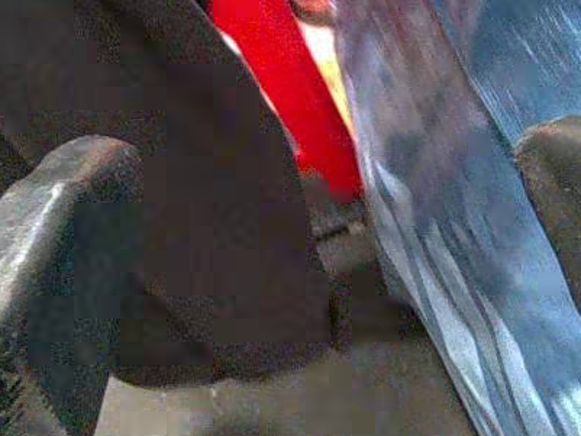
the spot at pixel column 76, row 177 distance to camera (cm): 8
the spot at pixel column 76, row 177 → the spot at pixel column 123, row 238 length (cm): 2
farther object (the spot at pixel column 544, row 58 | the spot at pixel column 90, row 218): spot at pixel column 544, row 58
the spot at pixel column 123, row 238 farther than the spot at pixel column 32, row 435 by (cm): 3
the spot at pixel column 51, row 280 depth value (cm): 7
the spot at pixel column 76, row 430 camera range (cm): 7
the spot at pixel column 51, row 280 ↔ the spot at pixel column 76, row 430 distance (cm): 2
